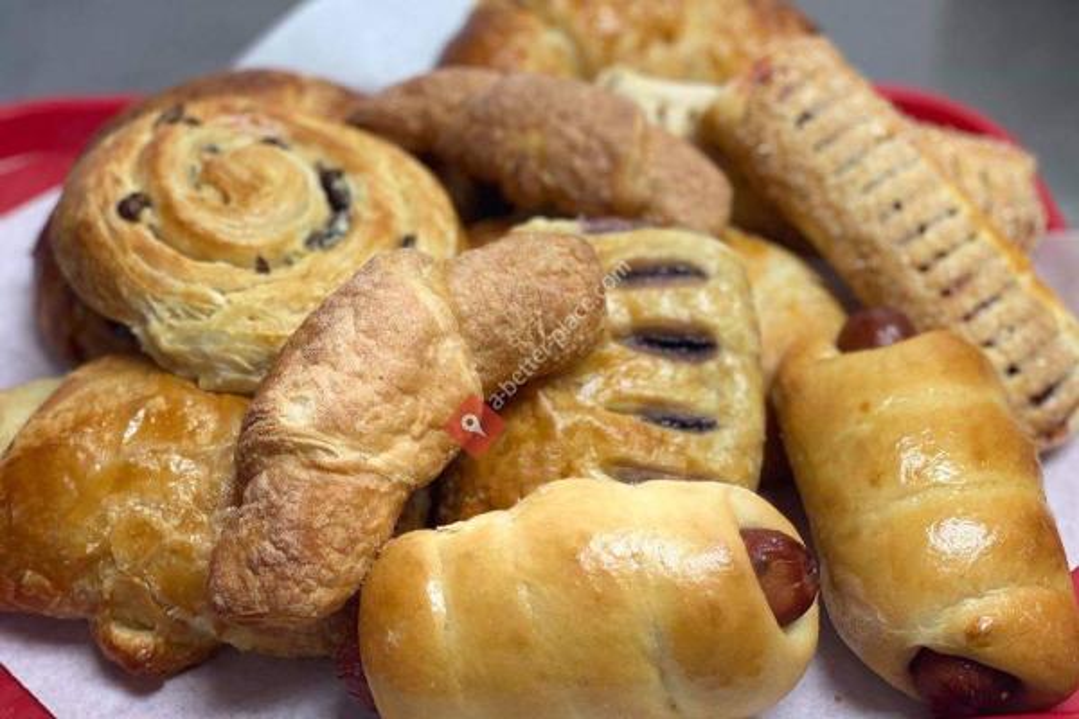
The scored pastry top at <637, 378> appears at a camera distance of forty-four centimetres.
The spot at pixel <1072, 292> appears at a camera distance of fifty-five centimetres.
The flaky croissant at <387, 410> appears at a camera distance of forty-one centimetres.
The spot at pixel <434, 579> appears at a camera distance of forty centimetres.
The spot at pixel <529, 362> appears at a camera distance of forty-three centimetres.
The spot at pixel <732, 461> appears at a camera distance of forty-four centimetres.
